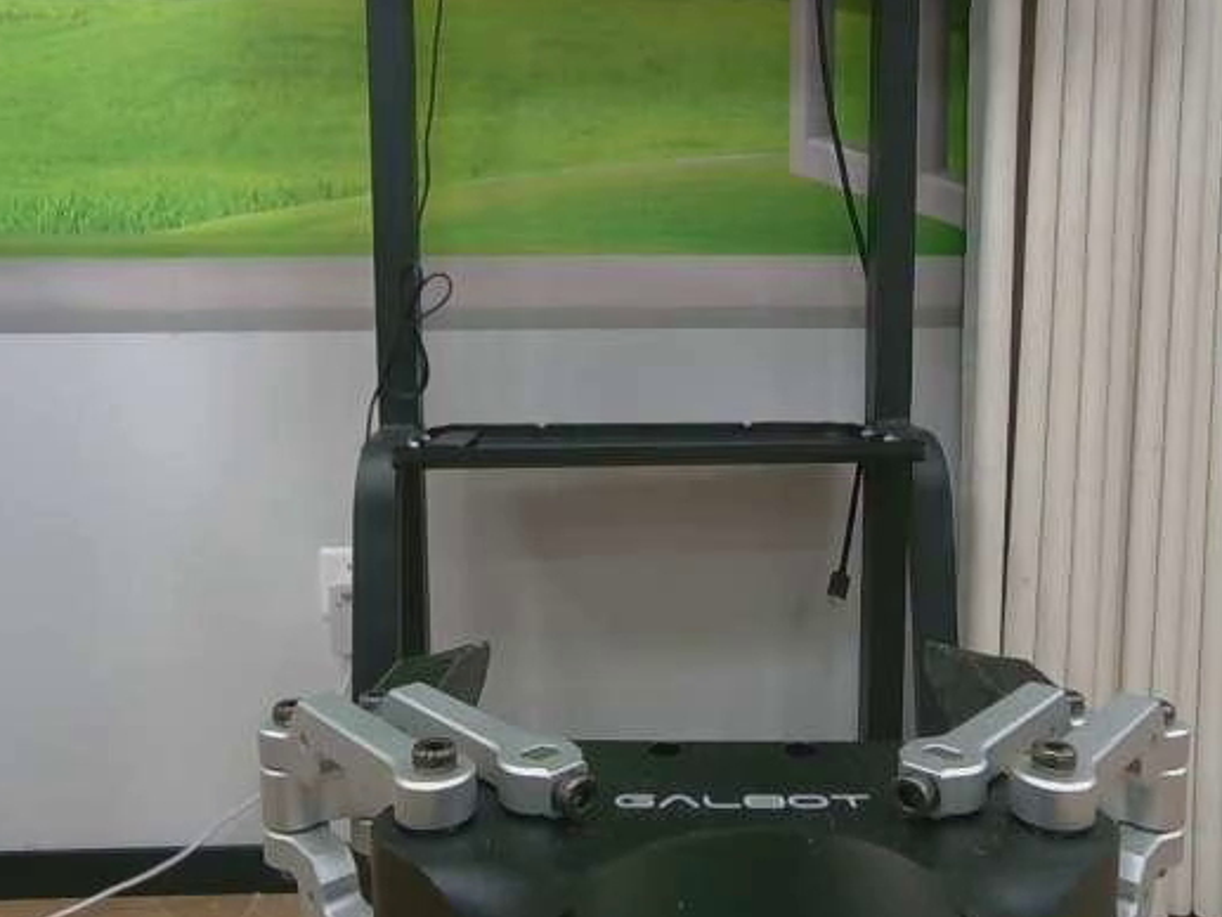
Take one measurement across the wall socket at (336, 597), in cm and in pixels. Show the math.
Actual span ≈ 12.8 cm
Edges: (336, 547), (336, 653)
Span in the image = 653 − 547 = 106 px
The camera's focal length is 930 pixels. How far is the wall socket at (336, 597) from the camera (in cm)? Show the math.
Depth = focal length × actual span ÷ span in the image = 930 × 12.8 ÷ 106 = 112.3 cm
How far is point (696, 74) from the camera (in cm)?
104.9
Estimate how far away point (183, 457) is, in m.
1.067
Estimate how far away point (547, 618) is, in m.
1.116
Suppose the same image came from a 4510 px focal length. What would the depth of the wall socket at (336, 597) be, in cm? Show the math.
Depth = focal length × actual span ÷ span in the image = 4510 × 12.8 ÷ 106 = 544.6 cm
